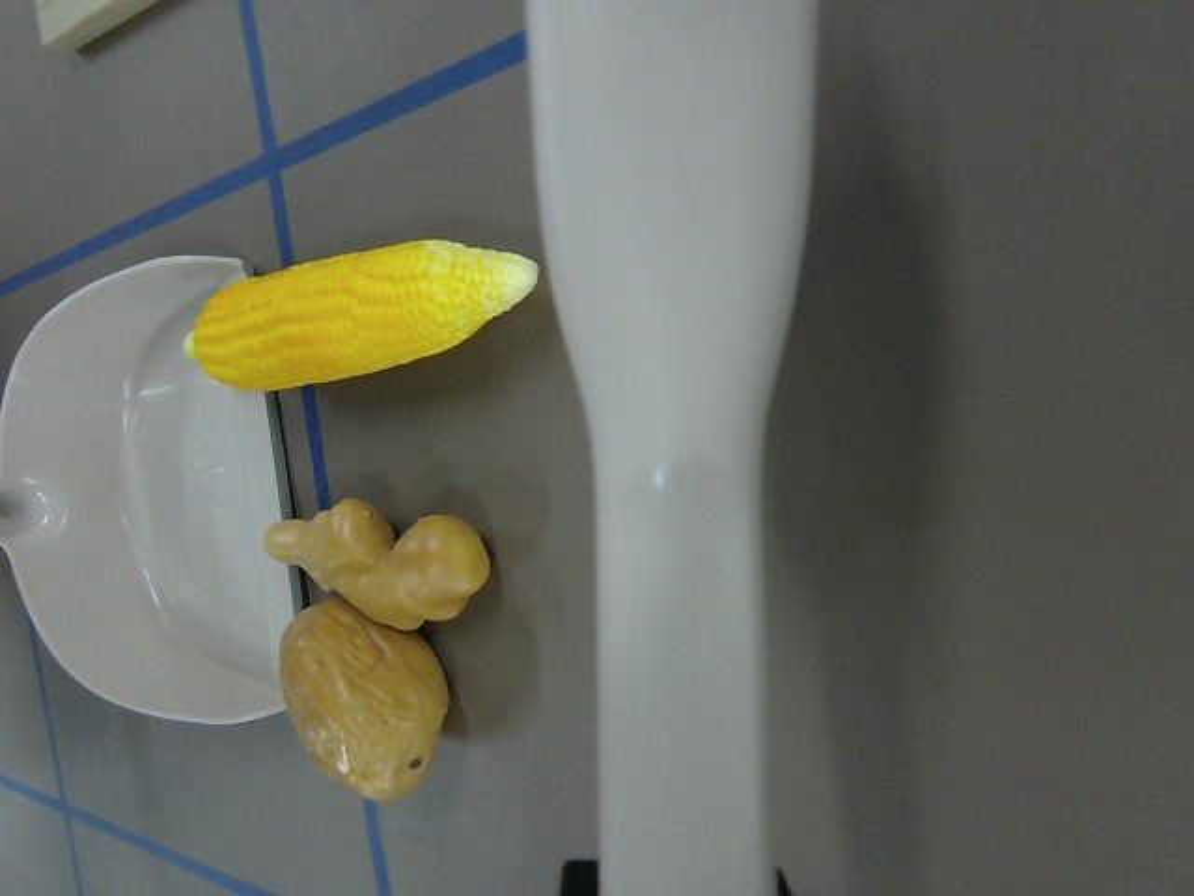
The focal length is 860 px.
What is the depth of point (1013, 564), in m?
0.24
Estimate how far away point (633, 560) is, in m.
0.13
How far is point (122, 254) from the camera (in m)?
0.50
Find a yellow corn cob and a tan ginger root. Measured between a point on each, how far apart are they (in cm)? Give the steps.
Yellow corn cob: pixel (359, 312), depth ~ 31.8 cm
Tan ginger root: pixel (420, 577), depth ~ 34.5 cm
Difference in the image plane ~ 10.3 cm
Depth difference = 34.5 - 31.8 = 2.7 cm
Straight-line distance = sqrt(difference in the image plane**2 + depth difference**2) = sqrt(10.3**2 + 2.7**2) = 10.6 cm
